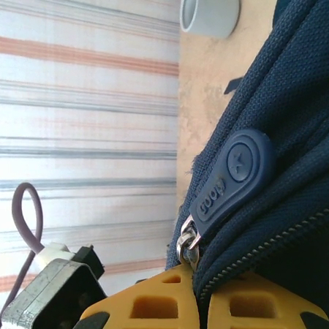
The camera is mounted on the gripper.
[request] whats the distance to the zipper teeth located at [322, 213] from the gripper fingers
[reply] about 2.0 inches
